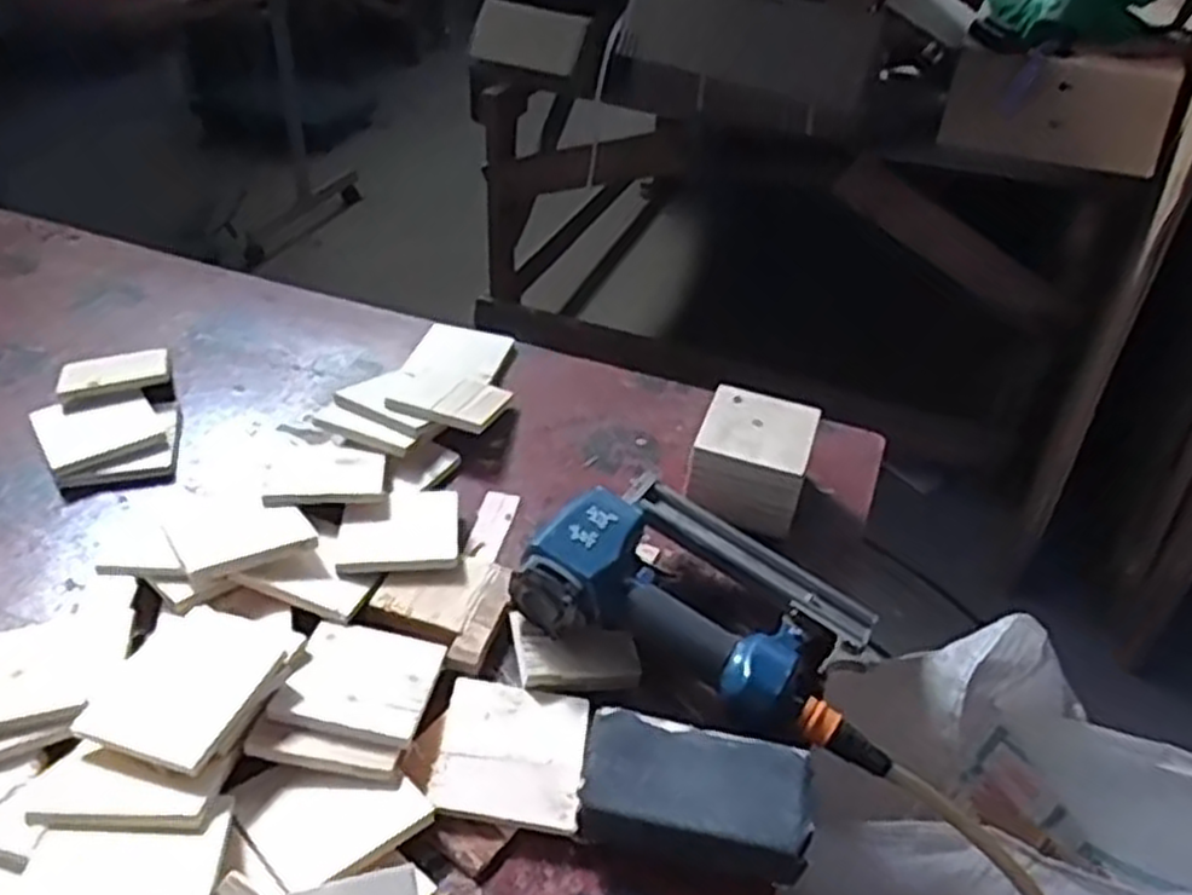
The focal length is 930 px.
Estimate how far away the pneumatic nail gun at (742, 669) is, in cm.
66.0
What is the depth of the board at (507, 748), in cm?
59.5
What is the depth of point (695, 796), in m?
0.55
